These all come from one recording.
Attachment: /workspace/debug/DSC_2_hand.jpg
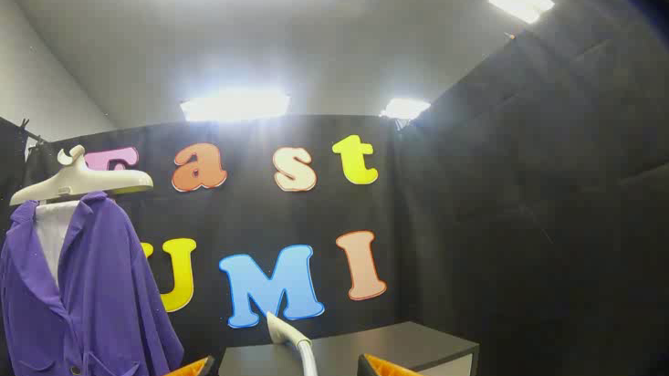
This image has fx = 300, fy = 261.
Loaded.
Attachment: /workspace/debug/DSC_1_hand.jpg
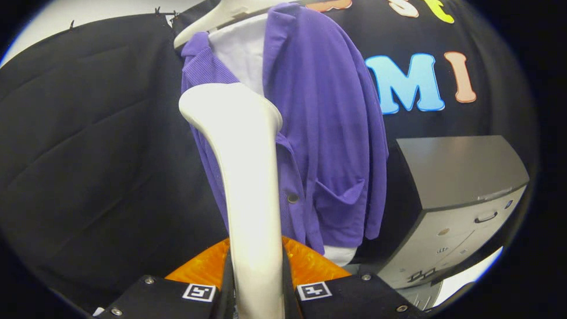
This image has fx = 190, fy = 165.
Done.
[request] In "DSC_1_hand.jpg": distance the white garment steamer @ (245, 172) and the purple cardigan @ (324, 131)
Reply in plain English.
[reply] About 22.3 cm apart.
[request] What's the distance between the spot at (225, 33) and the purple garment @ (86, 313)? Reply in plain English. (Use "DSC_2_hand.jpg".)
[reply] Roughly 268.6 cm.
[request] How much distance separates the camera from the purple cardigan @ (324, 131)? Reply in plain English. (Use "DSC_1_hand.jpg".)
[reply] Maybe 30.4 cm.
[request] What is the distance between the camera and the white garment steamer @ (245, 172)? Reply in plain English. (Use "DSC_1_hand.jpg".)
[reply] Around 10.9 cm.
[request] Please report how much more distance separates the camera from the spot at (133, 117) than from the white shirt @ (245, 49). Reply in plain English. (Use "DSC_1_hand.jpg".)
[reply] The spot at (133, 117) is farther by 32.1 cm.
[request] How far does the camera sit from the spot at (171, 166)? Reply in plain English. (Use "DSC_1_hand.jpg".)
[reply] 80.3 cm, roughly.
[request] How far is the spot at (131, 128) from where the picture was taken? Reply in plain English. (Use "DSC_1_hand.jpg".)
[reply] Around 59.3 cm.
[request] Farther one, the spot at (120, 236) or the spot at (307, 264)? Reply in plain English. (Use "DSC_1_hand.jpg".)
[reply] It would be the spot at (120, 236).
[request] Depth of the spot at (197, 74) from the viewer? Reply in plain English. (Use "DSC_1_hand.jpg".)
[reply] Somewhere near 27.1 cm.
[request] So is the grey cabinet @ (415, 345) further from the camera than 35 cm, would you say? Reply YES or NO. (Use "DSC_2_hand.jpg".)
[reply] YES
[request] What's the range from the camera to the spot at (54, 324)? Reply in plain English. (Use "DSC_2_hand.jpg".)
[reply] Around 30.3 cm.
